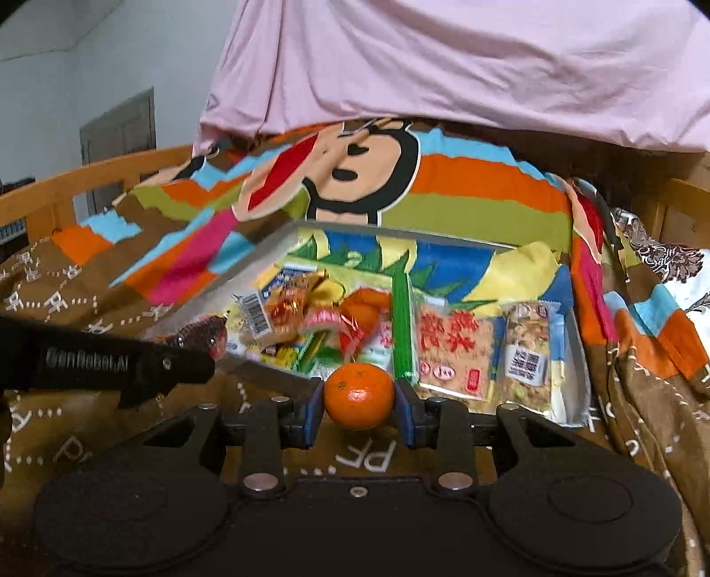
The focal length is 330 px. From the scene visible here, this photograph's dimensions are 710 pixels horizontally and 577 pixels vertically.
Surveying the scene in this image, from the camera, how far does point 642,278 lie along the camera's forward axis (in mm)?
274

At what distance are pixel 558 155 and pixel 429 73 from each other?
302 millimetres

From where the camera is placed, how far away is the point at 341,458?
0.607ft

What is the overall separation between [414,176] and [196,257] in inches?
12.85

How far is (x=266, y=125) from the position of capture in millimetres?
736

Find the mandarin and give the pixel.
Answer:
(359,394)

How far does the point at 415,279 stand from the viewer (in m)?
0.361

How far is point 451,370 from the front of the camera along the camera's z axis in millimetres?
218

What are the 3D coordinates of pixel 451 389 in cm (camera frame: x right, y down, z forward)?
(6.0, 5.4, 20.6)

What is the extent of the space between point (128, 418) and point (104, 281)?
228 mm

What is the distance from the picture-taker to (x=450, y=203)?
0.432 meters

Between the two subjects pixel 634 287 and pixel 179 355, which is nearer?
pixel 179 355

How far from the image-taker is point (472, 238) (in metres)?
0.401

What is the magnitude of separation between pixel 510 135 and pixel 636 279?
1.197 feet

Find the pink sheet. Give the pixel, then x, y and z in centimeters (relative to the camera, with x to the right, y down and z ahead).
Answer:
(443, 67), at (16.3, -46.2, 50.5)

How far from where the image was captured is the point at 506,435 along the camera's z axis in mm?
75

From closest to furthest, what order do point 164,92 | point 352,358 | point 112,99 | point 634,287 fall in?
1. point 352,358
2. point 634,287
3. point 164,92
4. point 112,99

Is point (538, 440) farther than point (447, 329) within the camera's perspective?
No

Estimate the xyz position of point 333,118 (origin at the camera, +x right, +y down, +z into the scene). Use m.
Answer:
(-0.054, -0.400, 0.627)
